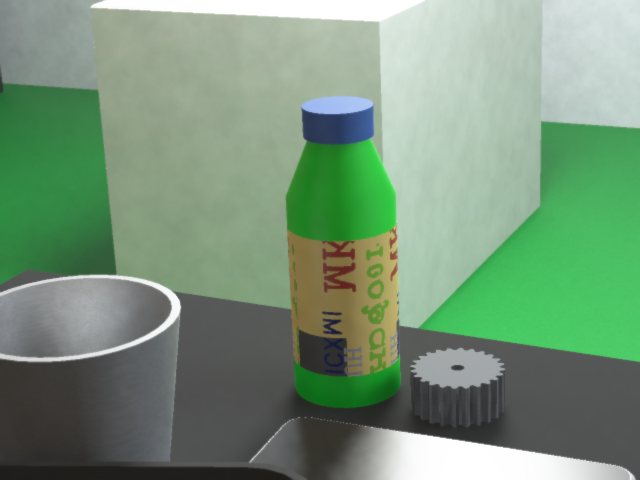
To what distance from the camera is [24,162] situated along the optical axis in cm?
323.9

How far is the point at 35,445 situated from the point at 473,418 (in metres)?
0.192

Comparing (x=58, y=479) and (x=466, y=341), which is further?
(x=466, y=341)

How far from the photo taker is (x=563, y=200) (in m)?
2.796

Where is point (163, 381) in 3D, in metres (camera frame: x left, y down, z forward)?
(0.055, 0.050, 0.470)

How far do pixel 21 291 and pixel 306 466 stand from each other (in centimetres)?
12.8

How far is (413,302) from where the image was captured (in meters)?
2.161

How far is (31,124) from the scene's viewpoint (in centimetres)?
358.6

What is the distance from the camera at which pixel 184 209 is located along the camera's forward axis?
2169 mm

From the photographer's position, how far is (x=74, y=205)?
9.520ft

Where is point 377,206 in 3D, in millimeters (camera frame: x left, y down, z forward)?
(-24, -14, 555)

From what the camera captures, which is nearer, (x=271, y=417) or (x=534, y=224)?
(x=271, y=417)

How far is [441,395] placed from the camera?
55.6 cm

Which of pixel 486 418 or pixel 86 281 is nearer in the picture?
pixel 86 281

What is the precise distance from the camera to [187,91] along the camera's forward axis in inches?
82.39

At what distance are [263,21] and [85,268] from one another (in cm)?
75.0

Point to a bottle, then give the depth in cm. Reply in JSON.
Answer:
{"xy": [343, 259], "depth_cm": 55.7}

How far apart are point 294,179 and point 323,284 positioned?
0.151ft
